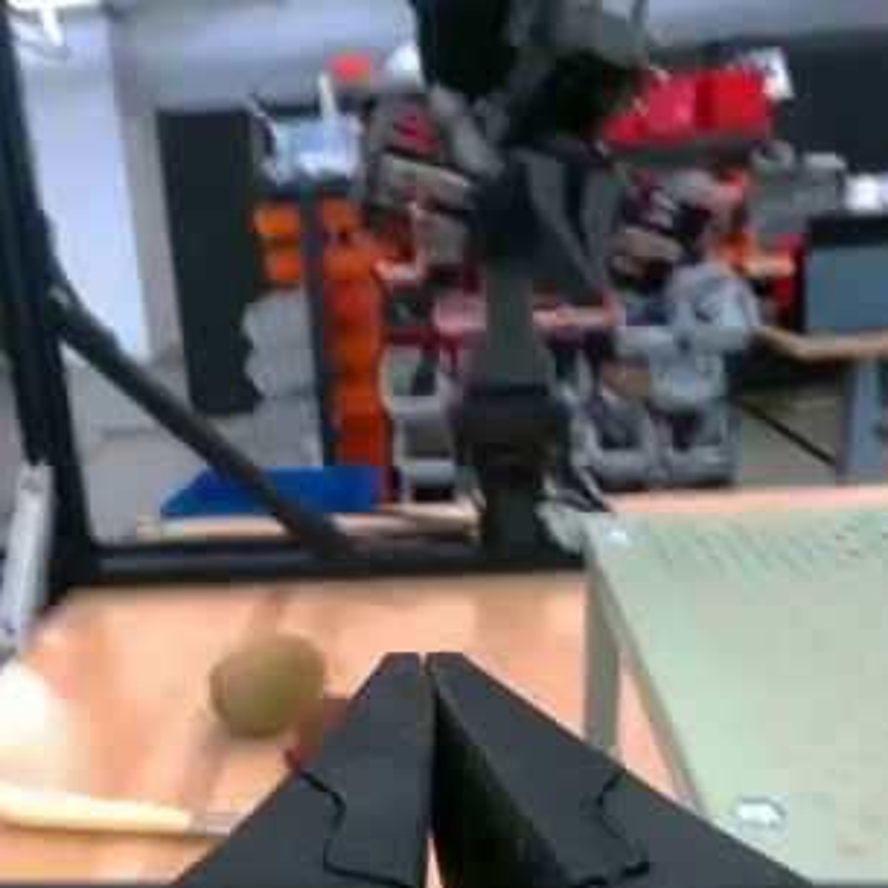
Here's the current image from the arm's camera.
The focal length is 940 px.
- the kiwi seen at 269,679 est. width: 6.6 cm
